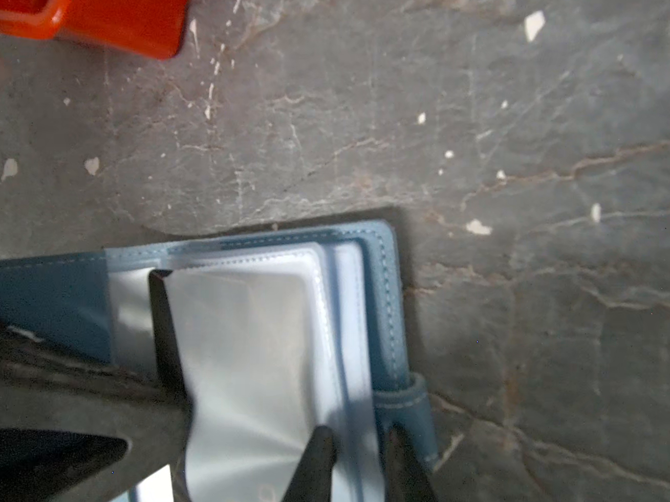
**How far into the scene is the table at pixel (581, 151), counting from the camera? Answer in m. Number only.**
0.078

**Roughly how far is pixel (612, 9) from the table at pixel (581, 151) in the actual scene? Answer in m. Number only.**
0.030

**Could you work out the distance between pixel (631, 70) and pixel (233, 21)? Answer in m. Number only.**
0.111

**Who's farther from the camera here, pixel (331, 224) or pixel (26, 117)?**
pixel (26, 117)

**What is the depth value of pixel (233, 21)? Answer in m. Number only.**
0.112

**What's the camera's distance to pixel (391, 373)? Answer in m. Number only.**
0.094

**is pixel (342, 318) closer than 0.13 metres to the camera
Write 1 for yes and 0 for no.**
1

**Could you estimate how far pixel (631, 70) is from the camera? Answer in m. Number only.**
0.073

